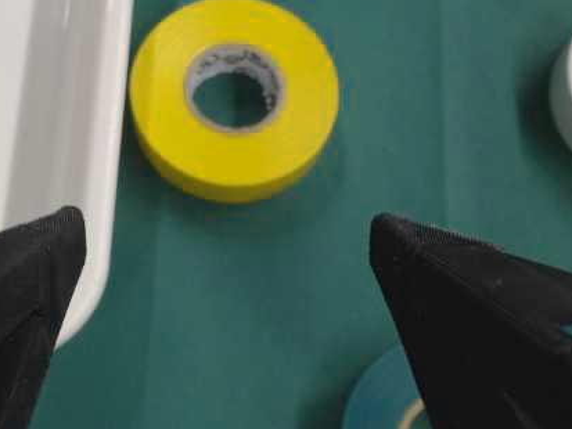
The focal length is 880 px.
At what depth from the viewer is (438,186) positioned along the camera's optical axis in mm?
328

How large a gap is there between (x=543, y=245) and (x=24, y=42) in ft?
0.671

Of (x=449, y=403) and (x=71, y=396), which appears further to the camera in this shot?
(x=71, y=396)

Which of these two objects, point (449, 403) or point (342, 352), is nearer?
point (449, 403)

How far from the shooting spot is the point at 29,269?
13.2cm

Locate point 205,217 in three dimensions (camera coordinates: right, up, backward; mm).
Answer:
(-28, -1, -311)

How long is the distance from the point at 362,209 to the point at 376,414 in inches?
2.98

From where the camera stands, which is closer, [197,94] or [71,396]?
[71,396]

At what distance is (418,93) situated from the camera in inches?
13.36

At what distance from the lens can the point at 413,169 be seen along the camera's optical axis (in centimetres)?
32.9

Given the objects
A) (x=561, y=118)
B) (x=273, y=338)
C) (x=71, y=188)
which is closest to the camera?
(x=71, y=188)

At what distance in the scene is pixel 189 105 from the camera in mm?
304

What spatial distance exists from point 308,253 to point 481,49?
11.1cm

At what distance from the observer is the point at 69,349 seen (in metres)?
0.289

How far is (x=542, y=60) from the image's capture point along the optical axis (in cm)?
35.2

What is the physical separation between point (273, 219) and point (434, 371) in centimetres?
17.4

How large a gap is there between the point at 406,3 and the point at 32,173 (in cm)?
16.0

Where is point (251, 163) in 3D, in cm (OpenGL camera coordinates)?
(-1.2, 1.7, -30.0)

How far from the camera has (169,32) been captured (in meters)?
0.312

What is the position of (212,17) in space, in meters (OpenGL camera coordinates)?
(-0.026, 0.071, -0.316)

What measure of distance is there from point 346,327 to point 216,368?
0.154ft

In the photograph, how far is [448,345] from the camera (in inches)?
5.47

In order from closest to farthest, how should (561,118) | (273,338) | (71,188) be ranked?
(71,188)
(273,338)
(561,118)
